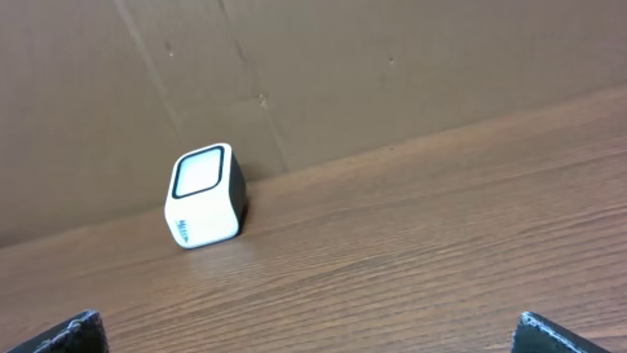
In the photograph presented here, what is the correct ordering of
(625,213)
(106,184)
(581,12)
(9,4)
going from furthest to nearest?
(106,184) > (9,4) > (581,12) > (625,213)

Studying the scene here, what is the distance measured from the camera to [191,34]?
585 millimetres

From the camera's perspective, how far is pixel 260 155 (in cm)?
66.0

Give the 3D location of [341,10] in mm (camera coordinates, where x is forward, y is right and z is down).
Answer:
(548, 37, -215)

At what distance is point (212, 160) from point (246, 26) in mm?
189

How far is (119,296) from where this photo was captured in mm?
496

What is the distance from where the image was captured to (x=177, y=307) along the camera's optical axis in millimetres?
437

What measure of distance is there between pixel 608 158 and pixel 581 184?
0.05 meters

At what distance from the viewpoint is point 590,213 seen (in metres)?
0.36

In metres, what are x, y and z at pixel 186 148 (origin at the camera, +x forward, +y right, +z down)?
(0.670, -0.203, -0.046)

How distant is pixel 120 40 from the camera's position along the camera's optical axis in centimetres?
60.1

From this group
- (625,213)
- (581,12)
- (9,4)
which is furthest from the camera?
(9,4)

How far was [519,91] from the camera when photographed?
0.57 meters

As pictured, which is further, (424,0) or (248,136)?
(248,136)

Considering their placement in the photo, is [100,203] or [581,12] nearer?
[581,12]

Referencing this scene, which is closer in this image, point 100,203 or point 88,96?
point 88,96

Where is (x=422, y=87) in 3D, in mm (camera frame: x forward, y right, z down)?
(580, 149, -123)

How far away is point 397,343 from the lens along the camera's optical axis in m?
0.31

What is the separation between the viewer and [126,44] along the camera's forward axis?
602 millimetres

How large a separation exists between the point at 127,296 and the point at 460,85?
504 mm

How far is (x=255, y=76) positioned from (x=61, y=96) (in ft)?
1.06

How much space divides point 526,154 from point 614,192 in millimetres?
112

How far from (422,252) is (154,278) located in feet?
1.05
